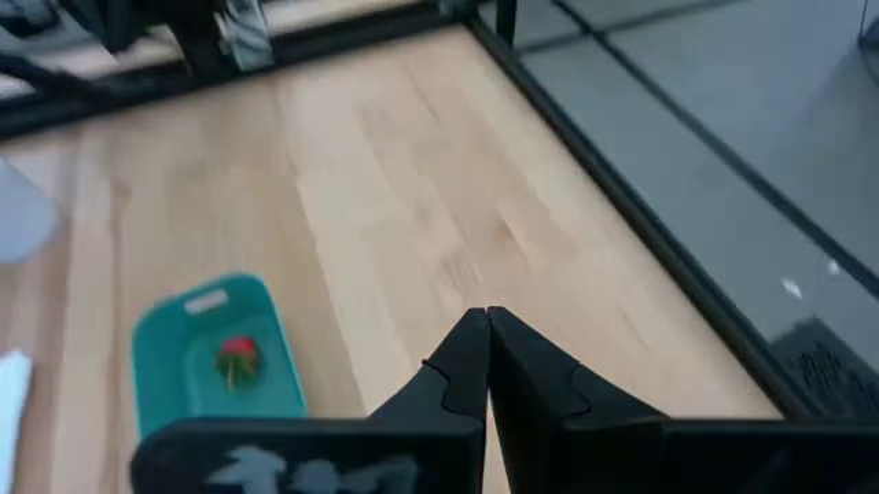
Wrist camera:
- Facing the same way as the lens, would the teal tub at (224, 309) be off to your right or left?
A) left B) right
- A)
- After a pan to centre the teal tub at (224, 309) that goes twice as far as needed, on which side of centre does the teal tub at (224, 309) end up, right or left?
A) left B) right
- B)
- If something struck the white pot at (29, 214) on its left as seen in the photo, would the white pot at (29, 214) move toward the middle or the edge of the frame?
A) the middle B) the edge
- A)
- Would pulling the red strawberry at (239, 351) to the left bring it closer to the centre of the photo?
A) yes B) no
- B)
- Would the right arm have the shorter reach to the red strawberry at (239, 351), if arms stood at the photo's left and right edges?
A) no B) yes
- A)
